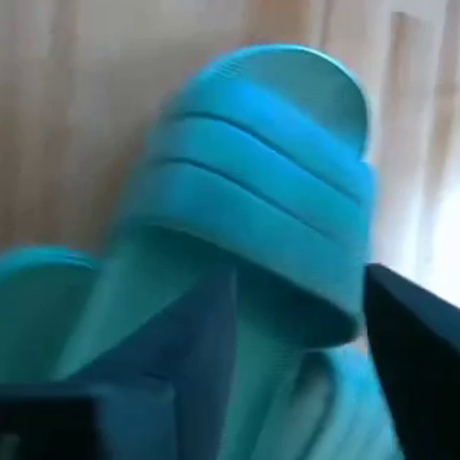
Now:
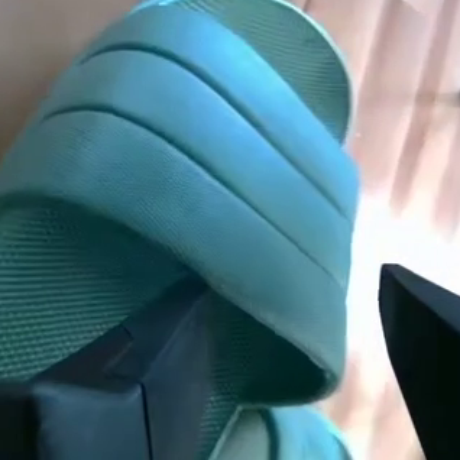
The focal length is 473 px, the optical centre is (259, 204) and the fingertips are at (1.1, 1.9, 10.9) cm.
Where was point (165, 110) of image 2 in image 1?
[221, 157]
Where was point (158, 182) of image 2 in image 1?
[222, 206]
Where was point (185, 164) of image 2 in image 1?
[239, 191]
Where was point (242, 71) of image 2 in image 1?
[272, 120]
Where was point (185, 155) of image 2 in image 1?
[238, 185]
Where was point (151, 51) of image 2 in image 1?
[202, 114]
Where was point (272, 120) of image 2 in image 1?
[299, 151]
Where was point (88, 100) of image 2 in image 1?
[171, 156]
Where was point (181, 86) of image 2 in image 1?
[230, 138]
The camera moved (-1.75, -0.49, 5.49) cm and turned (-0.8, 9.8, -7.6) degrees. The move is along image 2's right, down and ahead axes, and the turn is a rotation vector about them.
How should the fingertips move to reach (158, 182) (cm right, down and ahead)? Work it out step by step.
Match in image 1: (222, 206)
Lens distortion: small
With the camera's turn undone = (222, 206) rotated by (0.8, -9.8, 7.6) degrees = (139, 189)
Disparity in x = 139 - 158 = -19 px
Pixels from centre = 139 - 259 = -120 px
Depth = (focal length * move right - pixels from centre * move ahead) / disparity = (473 * (-1.75) - (-120) * 5.49) / (-19) = (-827.75 - (-658.8)) / (-19) = -168.95 / (-19) = 8.9 cm
Right of the camera = (x - centre x) * depth / focal length = (158 - 259) * 8.9 / 473 = -1.9 cm
Down from the camera = (y - centre y) * depth / focal length = (182 - 204) * 8.9 / 473 = -0.4 cm
From the fingertips = (right, down, depth) - fingertips = (-1.9, -0.4, 8.9) - (1.1, 1.9, 10.9) = (-3.0, -2.3, -2.0) cm
Between the fingers? no
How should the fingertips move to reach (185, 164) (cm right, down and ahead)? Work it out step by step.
Match in image 1: (239, 191)
Lens distortion: small
With the camera's turn undone = (239, 191) rotated by (0.8, -9.8, 7.6) degrees = (159, 176)
Disparity in x = 159 - 185 = -26 px
Pixels from centre = 159 - 259 = -100 px
Depth = (focal length * move right - pixels from centre * move ahead) / disparity = (473 * (-1.75) - (-100) * 5.49) / (-26) = (-827.75 - (-549)) / (-26) = -278.75 / (-26) = 10.7 cm
Right of the camera = (x - centre x) * depth / focal length = (185 - 259) * 10.7 / 473 = -1.7 cm
Down from the camera = (y - centre y) * depth / focal length = (164 - 204) * 10.7 / 473 = -0.9 cm
From the fingertips = (right, down, depth) - fingertips = (-1.7, -0.9, 10.7) - (1.1, 1.9, 10.9) = (-2.8, -2.8, -0.2) cm
Between the fingers? no
